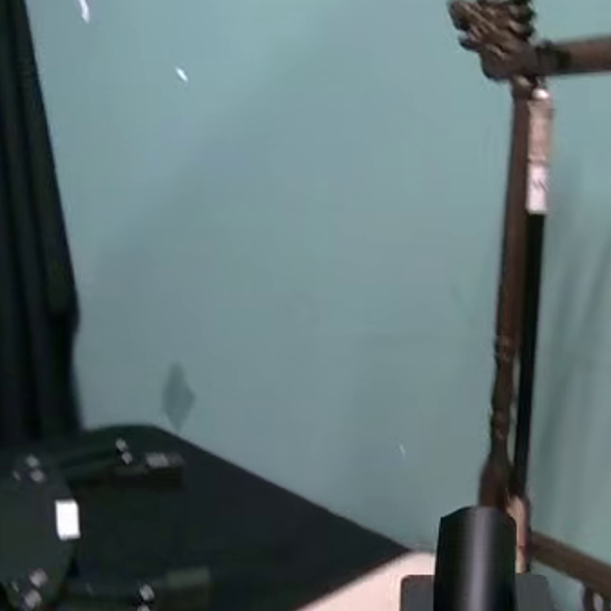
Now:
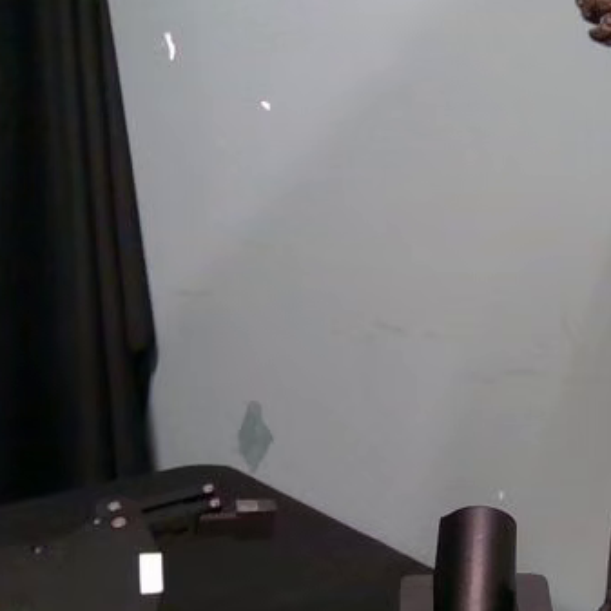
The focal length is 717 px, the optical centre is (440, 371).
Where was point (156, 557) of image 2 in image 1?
[72, 505]
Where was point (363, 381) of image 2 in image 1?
[278, 343]
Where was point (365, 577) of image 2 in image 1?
[280, 525]
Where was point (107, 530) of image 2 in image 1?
[26, 483]
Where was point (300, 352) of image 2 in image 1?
[218, 315]
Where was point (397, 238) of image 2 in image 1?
[308, 209]
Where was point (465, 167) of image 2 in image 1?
[368, 145]
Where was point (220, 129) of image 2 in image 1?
[136, 94]
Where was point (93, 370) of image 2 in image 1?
[13, 331]
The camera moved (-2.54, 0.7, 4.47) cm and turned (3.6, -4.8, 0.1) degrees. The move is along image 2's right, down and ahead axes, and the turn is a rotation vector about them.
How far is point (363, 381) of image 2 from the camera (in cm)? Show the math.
Match in image 1: (278, 343)
Lens distortion: small
With the camera's turn undone = (278, 343) rotated by (-3.6, 4.8, -0.1) degrees = (340, 388)
Disparity in x = 340 - 363 = -23 px
Pixels from centre = 340 - 440 = -100 px
Depth = (focal length · move right - pixels from centre · move ahead) / disparity = (717 · (-2.54) - (-100) · 4.47) / (-23) = (-1821.18 - (-447)) / (-23) = -1374.18 / (-23) = 59.7 cm
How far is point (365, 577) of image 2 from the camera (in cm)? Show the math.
Match in image 1: (280, 525)
Lens distortion: small
With the camera's turn undone = (280, 525) rotated by (-3.6, 4.8, -0.1) degrees = (340, 570)
Disparity in x = 340 - 365 = -25 px
Pixels from centre = 340 - 440 = -100 px
Depth = (focal length · move right - pixels from centre · move ahead) / disparity = (717 · (-2.54) - (-100) · 4.47) / (-25) = (-1821.18 - (-447)) / (-25) = -1374.18 / (-25) = 55.0 cm
